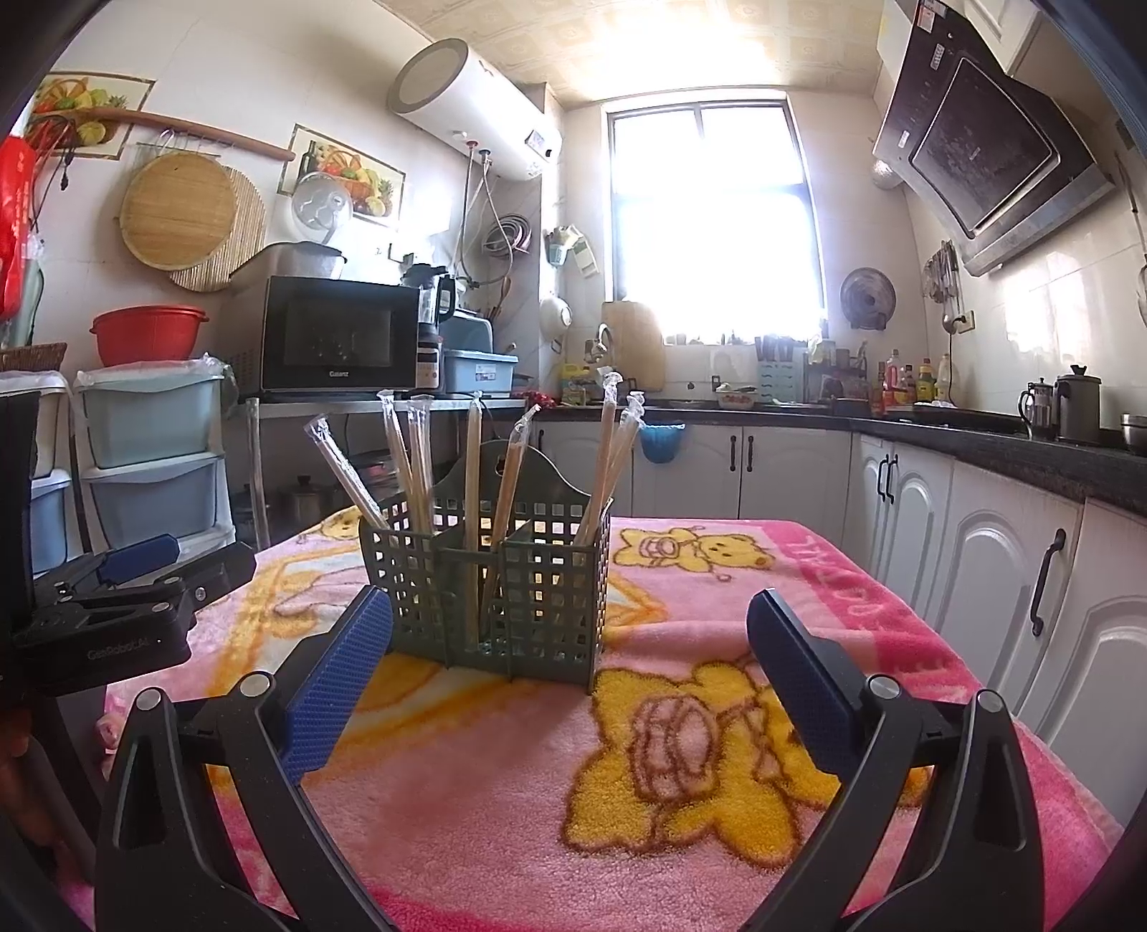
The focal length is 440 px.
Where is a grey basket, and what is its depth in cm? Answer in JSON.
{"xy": [543, 622], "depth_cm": 28.1}
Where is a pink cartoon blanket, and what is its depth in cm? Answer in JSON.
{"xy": [659, 801], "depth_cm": 17.4}
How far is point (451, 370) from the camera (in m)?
1.417
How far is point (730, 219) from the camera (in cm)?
197.4
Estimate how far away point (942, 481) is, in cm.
61.4
